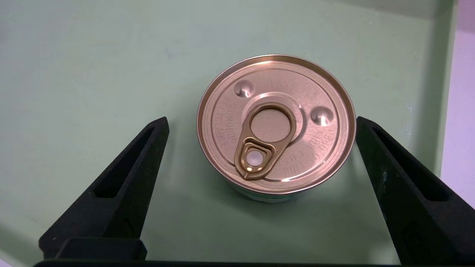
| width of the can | 6.5 centimeters. |
